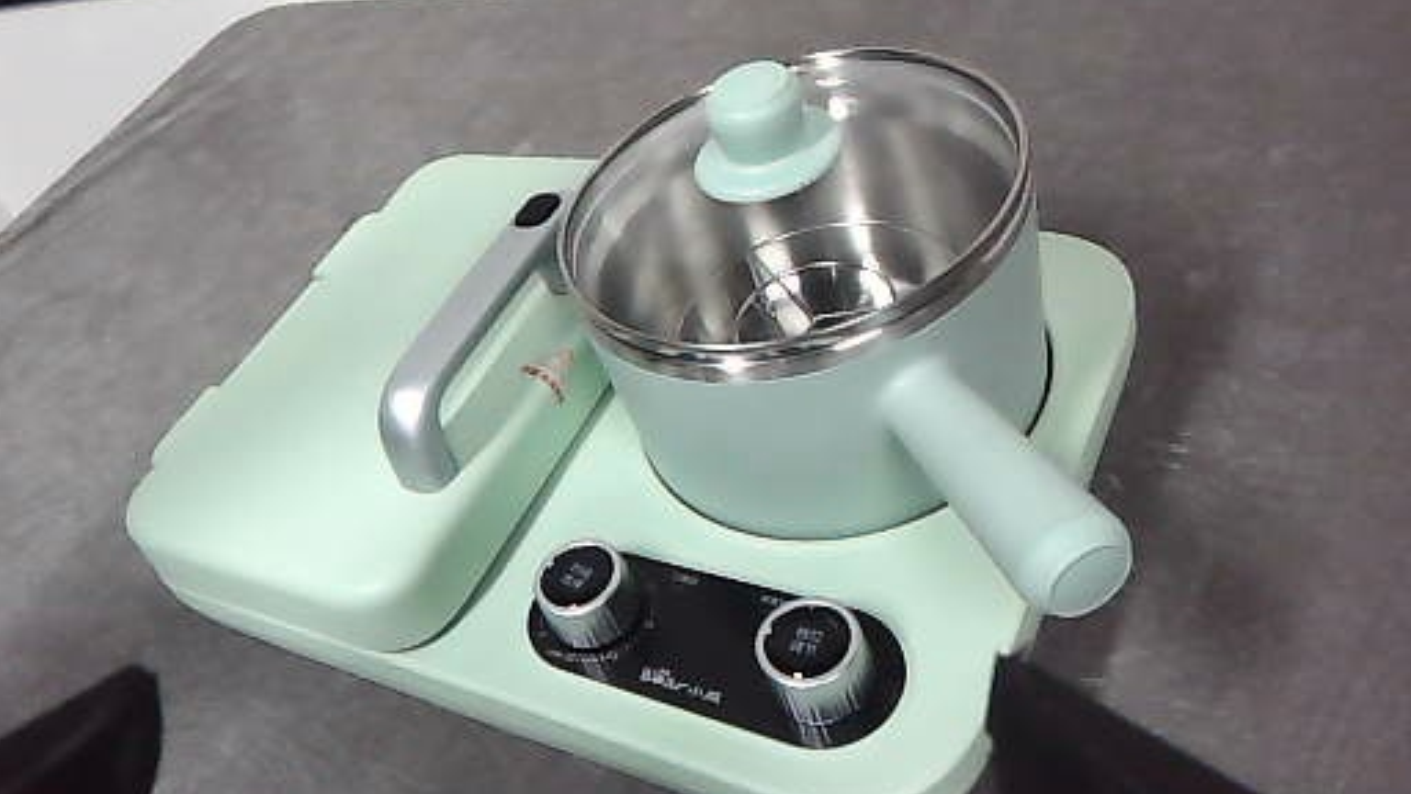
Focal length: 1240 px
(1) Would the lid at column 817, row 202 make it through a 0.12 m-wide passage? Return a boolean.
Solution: True
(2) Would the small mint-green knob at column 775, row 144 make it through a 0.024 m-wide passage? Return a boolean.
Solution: False
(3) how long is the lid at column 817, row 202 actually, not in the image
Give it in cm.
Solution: 15.3 cm
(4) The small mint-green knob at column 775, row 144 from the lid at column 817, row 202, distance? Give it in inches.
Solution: 1.6 in
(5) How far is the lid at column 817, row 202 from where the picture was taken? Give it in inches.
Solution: 16.5 in
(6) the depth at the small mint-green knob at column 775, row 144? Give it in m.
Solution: 0.387 m
